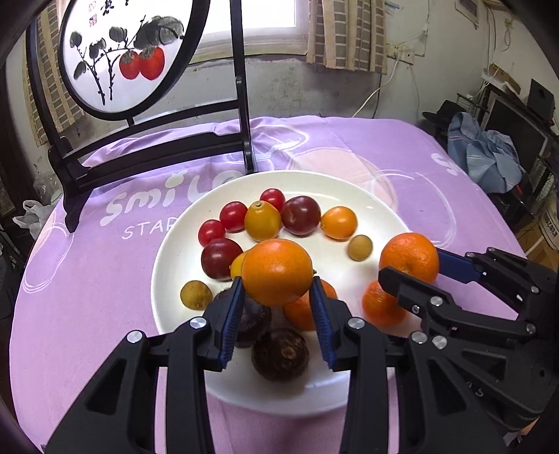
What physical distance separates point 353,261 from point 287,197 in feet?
0.354

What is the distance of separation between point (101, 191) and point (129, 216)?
150 mm

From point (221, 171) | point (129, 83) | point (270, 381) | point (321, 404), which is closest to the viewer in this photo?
point (321, 404)

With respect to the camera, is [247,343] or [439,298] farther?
[247,343]

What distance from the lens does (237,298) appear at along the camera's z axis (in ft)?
0.321

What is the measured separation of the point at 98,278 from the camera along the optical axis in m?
0.194

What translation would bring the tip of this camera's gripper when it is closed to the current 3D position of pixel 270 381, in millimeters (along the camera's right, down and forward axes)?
(-4, 78, 1)

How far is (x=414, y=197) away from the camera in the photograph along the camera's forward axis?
0.263 meters

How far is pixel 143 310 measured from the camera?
0.177 metres

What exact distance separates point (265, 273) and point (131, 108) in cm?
29.3

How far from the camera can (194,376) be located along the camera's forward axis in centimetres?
5.1

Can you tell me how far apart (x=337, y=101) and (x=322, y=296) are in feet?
3.319

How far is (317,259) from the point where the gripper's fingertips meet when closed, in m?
0.091

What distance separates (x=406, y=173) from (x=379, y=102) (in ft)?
2.676

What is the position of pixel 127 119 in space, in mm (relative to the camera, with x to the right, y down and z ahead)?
(-216, -160, 226)

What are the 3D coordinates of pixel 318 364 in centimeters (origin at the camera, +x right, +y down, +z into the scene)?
(3.3, 10.6, 14.3)

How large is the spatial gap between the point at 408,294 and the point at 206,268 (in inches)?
6.06

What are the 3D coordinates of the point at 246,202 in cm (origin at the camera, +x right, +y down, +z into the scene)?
(-3.5, -3.3, 25.4)

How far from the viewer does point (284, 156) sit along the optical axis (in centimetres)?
32.6

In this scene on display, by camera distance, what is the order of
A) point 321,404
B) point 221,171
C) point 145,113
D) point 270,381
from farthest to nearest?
point 145,113 > point 221,171 > point 270,381 > point 321,404

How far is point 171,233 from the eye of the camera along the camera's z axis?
20.2 cm

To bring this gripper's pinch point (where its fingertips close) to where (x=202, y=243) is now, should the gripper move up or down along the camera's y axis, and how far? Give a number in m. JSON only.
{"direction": "up", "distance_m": 0.021}

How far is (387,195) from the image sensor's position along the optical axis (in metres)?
0.258

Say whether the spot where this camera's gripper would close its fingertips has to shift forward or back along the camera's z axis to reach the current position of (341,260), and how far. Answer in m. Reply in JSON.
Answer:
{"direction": "forward", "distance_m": 0.079}

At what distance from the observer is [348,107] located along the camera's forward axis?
0.867 metres

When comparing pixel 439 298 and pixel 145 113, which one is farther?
pixel 145 113

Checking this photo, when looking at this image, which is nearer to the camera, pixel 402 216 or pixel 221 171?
pixel 402 216
